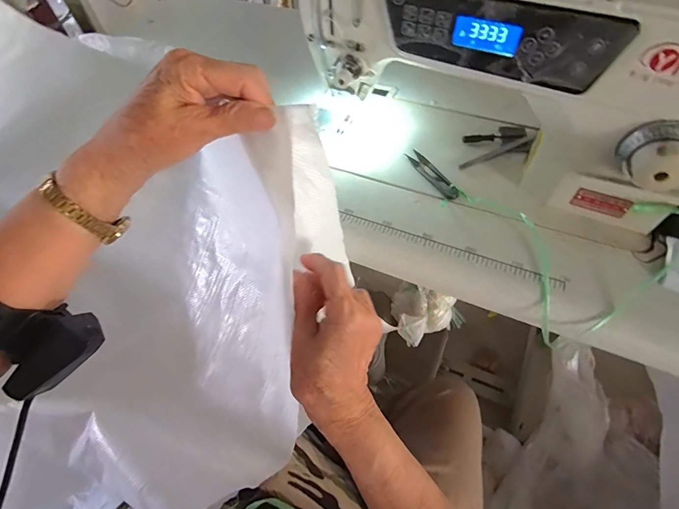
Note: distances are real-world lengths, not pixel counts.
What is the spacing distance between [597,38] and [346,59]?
230 millimetres

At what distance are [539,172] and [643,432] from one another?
0.722 meters

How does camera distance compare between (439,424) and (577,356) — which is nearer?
(439,424)

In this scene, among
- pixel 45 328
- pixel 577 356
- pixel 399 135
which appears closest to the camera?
pixel 45 328

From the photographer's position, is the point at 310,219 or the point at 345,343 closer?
the point at 345,343

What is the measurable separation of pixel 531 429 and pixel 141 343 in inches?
31.11

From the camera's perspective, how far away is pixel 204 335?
421 millimetres

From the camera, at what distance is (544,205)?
1.446 ft

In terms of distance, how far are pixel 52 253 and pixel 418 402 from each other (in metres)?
0.487

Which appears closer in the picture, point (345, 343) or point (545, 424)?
point (345, 343)

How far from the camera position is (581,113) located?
1.191ft

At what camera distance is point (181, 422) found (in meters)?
0.384

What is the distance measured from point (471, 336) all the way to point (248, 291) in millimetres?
804

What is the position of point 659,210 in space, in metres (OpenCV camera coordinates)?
(0.324, -0.044, 0.374)

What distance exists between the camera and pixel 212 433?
37.0 cm

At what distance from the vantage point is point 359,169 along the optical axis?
0.505 meters

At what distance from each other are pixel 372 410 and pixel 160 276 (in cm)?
31.0

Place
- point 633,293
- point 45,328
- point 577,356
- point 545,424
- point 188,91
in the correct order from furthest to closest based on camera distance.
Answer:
1. point 577,356
2. point 545,424
3. point 633,293
4. point 45,328
5. point 188,91

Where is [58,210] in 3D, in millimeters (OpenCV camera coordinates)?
(-184, -29, 242)

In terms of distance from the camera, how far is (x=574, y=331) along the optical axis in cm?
36.7

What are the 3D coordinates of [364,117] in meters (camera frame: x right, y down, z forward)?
(0.036, -0.197, 0.532)

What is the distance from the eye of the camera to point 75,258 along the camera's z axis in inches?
10.30

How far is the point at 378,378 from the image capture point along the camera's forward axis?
2.962ft
